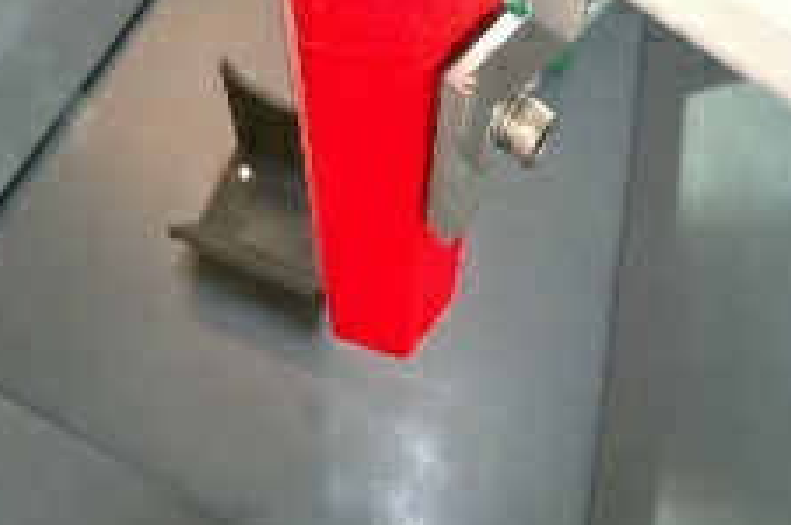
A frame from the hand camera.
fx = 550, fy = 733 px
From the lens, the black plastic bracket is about 44.8 centimeters away.
